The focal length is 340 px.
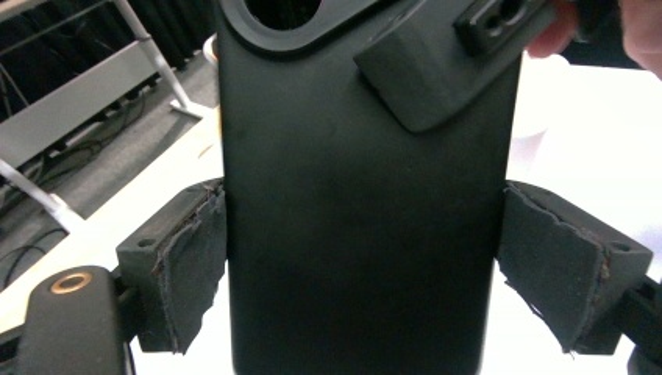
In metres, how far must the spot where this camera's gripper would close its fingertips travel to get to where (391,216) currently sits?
0.032

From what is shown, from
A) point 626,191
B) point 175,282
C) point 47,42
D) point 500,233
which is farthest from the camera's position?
point 47,42

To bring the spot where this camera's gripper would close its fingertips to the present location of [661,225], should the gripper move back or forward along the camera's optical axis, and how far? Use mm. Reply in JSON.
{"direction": "forward", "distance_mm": 128}

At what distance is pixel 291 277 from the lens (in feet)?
0.281

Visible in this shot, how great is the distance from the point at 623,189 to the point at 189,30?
2.416m

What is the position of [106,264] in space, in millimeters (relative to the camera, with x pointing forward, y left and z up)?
(334, 223, -76)

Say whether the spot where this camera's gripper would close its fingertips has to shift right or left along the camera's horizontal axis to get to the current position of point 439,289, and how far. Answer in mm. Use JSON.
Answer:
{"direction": "right", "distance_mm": 17}

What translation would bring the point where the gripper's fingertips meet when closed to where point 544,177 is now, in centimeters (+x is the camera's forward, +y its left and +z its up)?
(17.6, -17.3, 1.7)

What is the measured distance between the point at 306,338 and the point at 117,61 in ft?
5.831

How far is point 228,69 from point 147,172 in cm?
44.2

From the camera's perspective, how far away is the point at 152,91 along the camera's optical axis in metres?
2.032

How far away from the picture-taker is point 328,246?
0.274 ft

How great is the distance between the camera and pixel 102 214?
0.421 metres

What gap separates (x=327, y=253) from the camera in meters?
0.084

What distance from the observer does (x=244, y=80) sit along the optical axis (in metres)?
0.078

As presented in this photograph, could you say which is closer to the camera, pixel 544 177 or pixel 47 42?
pixel 544 177

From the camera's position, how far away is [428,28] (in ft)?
0.202

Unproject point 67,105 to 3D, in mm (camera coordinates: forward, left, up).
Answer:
(1378, 1079, 339)

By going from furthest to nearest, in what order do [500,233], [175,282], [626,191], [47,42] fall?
[47,42] → [626,191] → [500,233] → [175,282]

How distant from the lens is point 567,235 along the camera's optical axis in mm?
66

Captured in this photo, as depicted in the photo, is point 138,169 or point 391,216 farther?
point 138,169

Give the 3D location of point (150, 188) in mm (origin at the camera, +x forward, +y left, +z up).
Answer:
(433, 231, 0)

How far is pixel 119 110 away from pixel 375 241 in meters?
2.259

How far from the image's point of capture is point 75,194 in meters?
1.533

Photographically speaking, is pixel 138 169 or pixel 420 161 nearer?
pixel 420 161

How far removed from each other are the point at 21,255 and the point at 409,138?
180.2cm

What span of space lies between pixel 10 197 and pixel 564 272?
7.210 feet
